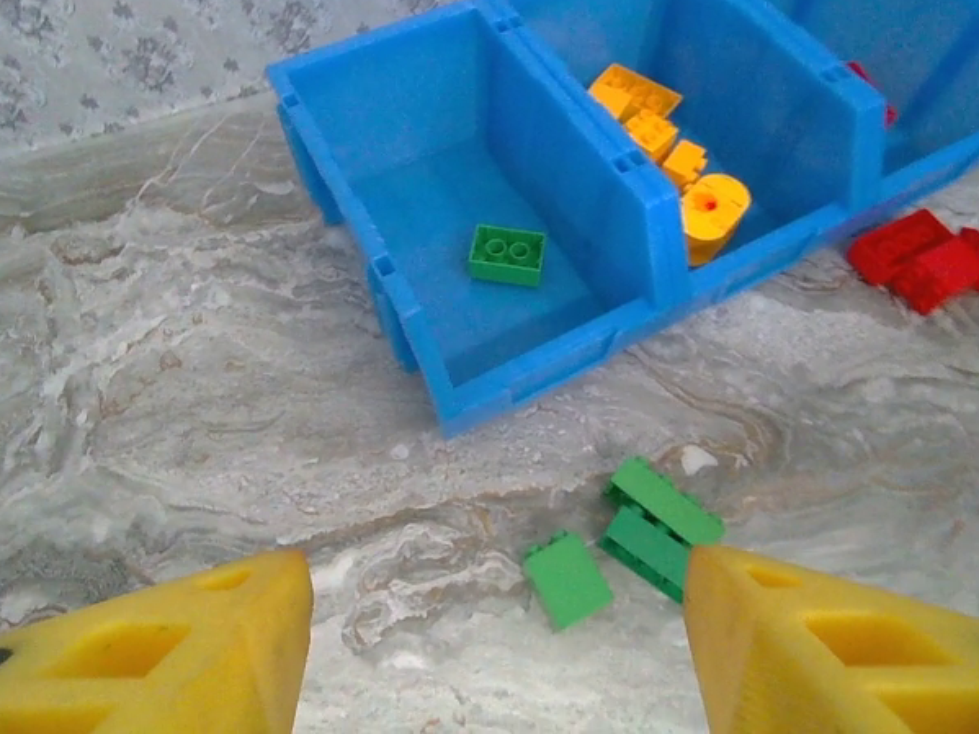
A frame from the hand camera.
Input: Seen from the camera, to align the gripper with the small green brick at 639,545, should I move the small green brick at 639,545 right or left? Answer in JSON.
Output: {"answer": "left"}
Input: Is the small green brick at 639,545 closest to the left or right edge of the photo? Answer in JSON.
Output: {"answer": "right"}
